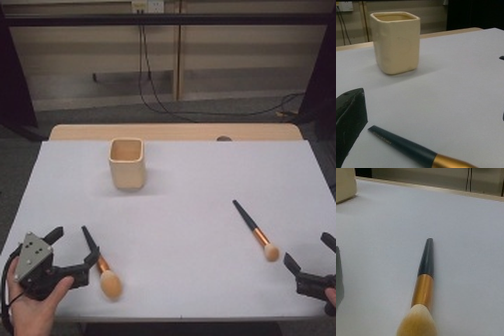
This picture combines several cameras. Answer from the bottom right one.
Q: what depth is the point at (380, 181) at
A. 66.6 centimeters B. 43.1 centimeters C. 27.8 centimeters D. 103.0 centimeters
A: A.
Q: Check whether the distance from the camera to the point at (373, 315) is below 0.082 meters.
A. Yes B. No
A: B.
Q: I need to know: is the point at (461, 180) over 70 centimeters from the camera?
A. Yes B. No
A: A.
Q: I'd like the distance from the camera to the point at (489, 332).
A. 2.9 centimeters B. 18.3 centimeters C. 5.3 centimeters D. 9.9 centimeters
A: B.
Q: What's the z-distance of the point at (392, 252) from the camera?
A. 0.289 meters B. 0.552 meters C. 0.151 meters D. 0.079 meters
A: A.
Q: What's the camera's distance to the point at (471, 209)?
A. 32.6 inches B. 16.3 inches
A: B.
